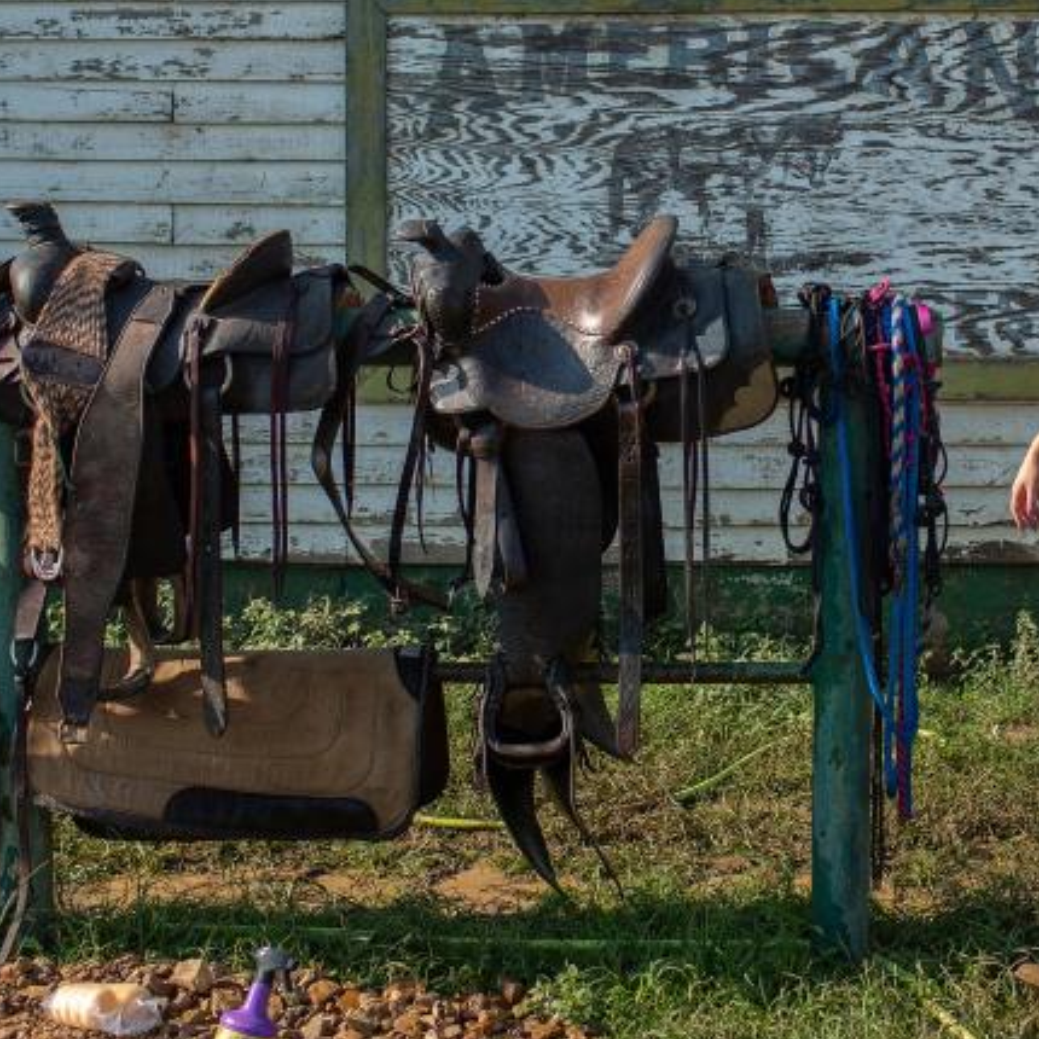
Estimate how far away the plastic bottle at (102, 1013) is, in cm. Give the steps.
Endpoints: (43, 1010), (163, 1010)
Real span: about 21.4 cm
Span in pixels = 163 - 43 = 120 px
Focal length: about 1850 px
Distance = focal length * real span / span in pixels = 1850 * 21.4 / 120 = 329.9 cm
